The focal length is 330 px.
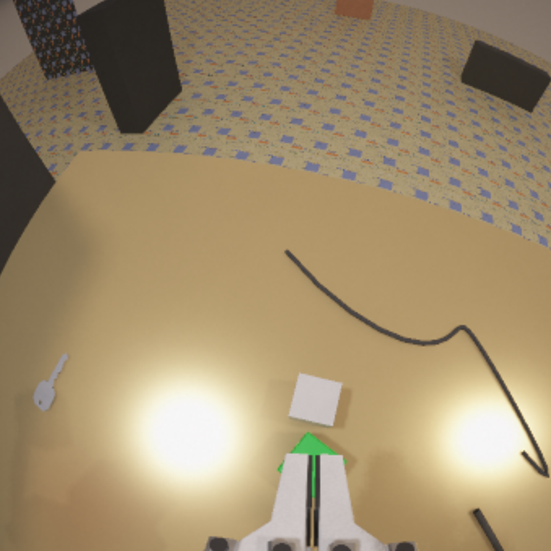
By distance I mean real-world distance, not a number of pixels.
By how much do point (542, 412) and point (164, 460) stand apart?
317 mm

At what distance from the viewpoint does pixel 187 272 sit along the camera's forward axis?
0.285 meters

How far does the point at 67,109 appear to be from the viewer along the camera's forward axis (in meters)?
1.875

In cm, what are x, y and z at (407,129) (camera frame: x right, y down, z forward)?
(64.1, -77.9, 152.6)

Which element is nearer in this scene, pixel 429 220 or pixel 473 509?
pixel 473 509

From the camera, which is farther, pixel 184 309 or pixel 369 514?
pixel 184 309

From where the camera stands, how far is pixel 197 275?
0.282 m

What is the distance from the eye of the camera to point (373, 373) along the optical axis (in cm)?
23.5

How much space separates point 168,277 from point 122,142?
1.642 metres

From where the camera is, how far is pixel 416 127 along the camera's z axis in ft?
5.044

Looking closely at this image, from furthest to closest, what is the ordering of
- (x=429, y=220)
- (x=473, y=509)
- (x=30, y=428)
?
(x=429, y=220) > (x=30, y=428) > (x=473, y=509)

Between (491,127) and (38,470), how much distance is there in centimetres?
230.1

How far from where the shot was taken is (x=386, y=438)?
21.0 centimetres

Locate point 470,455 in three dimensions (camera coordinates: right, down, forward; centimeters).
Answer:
(14.8, 13.5, 19.6)

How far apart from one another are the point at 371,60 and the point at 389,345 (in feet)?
7.745

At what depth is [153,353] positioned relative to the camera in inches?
9.88

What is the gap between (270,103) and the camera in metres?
1.643
